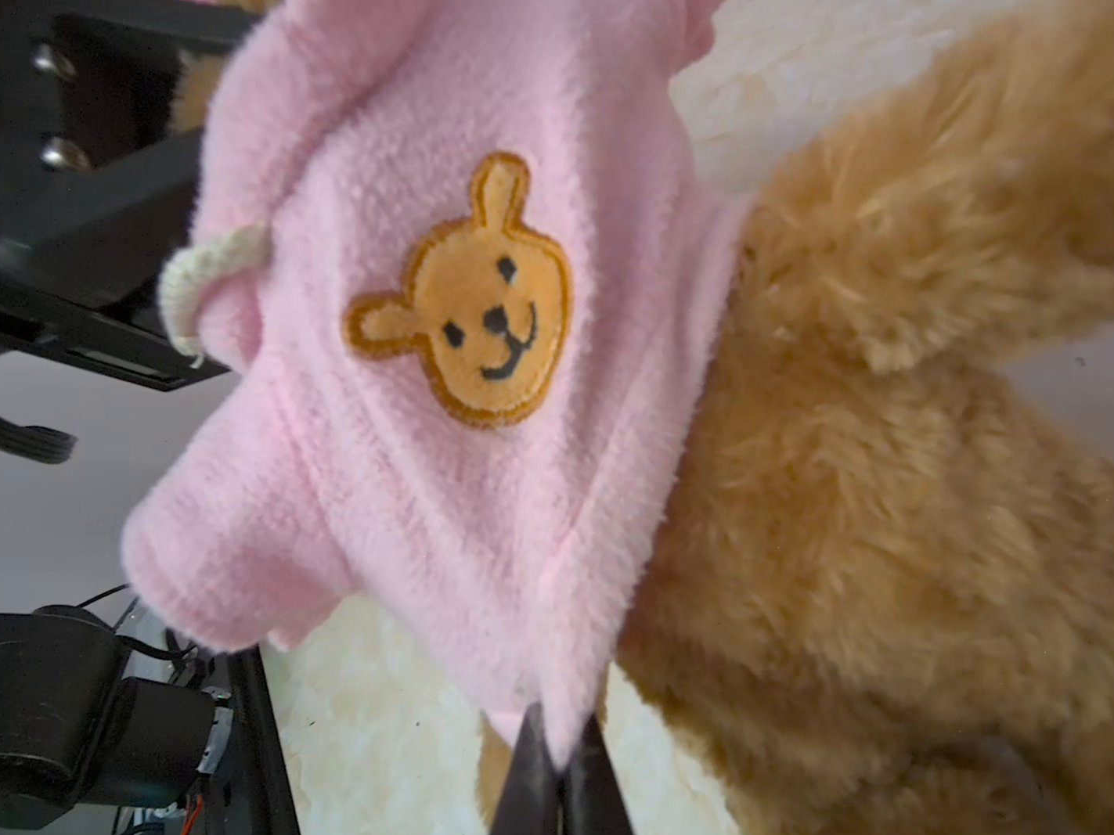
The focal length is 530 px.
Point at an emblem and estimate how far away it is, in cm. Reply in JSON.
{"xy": [472, 307], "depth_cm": 8.2}
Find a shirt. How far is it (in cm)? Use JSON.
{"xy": [437, 484], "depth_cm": 8.3}
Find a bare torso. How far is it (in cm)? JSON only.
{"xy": [887, 511], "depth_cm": 8.0}
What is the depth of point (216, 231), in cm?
8.2
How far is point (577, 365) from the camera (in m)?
0.080
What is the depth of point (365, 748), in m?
0.281
